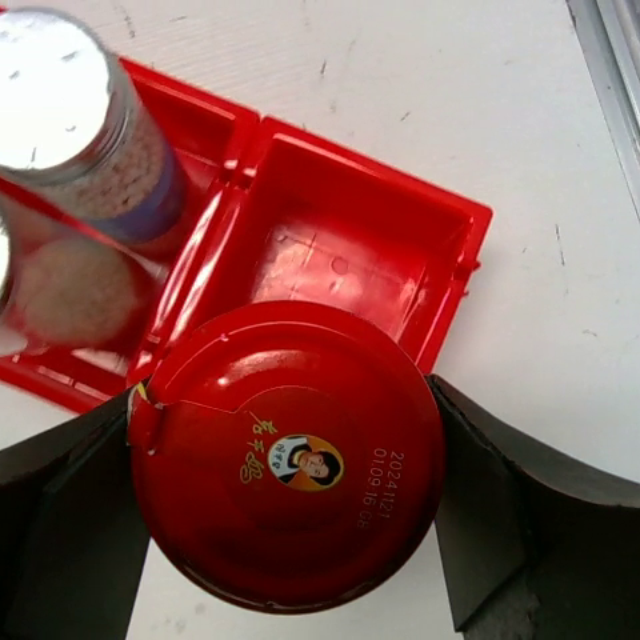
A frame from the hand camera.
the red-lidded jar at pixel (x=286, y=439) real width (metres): 0.064
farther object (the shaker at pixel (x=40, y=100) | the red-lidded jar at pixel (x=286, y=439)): shaker
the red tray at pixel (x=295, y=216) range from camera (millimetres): 317
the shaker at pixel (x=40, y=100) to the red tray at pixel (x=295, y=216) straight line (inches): 6.5
